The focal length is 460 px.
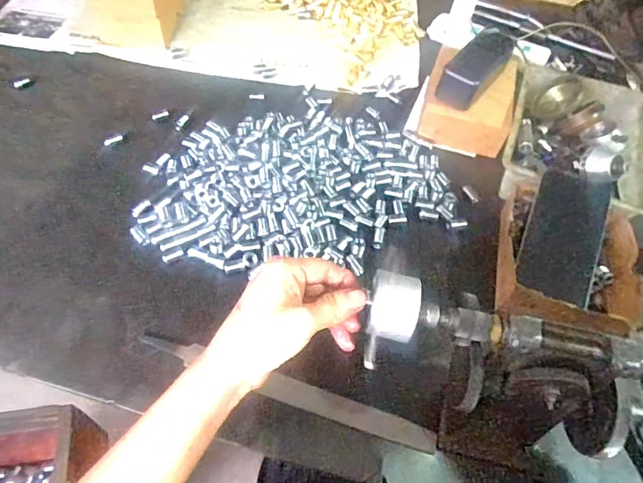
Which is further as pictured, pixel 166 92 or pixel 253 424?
pixel 166 92

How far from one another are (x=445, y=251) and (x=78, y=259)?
0.456 meters

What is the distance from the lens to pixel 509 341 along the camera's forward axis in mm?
334

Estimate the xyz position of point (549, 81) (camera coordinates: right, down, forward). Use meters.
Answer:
(0.344, -0.244, 0.719)

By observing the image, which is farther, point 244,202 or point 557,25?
point 557,25

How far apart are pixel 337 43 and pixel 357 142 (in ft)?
0.870

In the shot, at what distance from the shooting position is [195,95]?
0.705m

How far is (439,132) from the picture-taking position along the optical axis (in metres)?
0.686

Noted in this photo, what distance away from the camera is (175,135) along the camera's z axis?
65.6 cm

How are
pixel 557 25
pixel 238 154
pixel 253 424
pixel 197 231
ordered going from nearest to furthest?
pixel 253 424
pixel 197 231
pixel 238 154
pixel 557 25

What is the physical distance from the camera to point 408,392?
0.477 metres

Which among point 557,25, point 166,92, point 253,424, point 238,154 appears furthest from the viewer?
point 557,25

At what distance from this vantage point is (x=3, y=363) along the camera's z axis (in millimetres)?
448

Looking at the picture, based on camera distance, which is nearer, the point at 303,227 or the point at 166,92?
the point at 303,227

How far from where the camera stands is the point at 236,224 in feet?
1.825

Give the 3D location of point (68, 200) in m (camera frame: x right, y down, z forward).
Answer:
(-0.332, -0.054, 0.569)

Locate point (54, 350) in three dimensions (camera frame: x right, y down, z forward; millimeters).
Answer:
(-283, 115, 465)

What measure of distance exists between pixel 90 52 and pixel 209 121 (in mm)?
291

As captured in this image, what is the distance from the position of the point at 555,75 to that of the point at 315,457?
0.641m

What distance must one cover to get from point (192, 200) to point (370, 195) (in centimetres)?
23.5

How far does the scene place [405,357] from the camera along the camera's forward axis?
48.6 centimetres

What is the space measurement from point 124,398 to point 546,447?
40.5 cm

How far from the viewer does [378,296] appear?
0.328 metres
